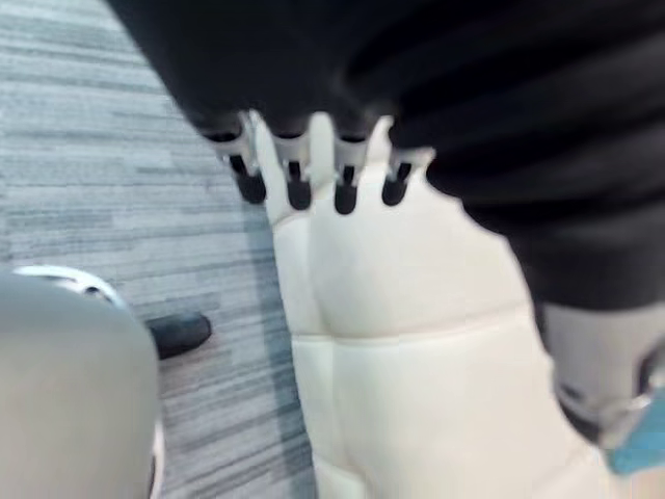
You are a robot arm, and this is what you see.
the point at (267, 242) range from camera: 655mm
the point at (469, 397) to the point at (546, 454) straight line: 119mm
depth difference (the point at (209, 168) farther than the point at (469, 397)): 323mm
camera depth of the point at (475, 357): 318mm
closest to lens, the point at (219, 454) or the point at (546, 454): The point at (546, 454)
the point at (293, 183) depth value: 135mm
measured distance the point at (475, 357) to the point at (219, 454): 477mm
